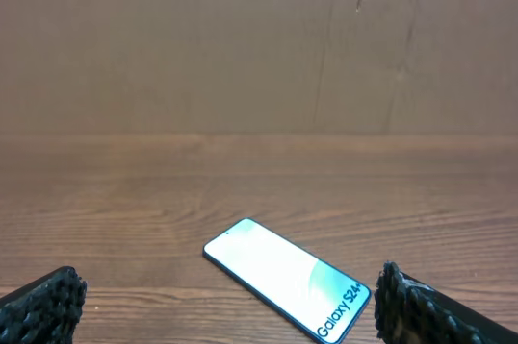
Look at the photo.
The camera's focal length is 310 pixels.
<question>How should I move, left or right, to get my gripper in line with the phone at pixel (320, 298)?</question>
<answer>Right.</answer>
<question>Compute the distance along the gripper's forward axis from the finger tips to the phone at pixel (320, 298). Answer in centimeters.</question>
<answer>About 13.1 cm.</answer>
